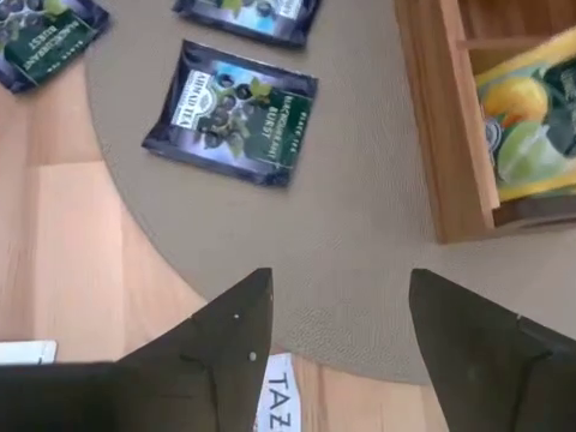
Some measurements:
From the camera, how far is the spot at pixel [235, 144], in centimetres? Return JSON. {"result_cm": 20.3}
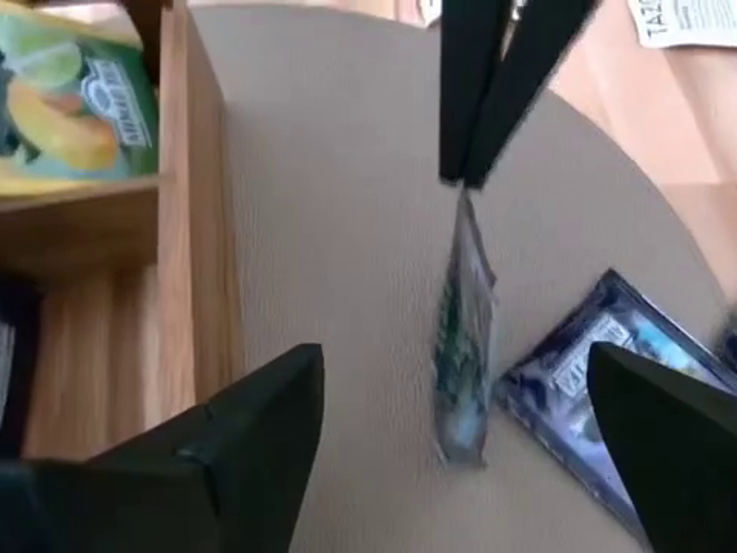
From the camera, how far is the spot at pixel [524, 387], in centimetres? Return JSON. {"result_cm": 15.7}
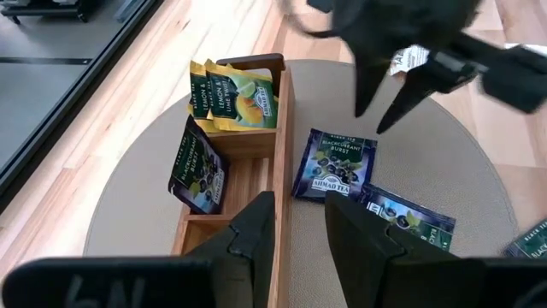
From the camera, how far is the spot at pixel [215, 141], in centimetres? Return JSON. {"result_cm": 24.5}
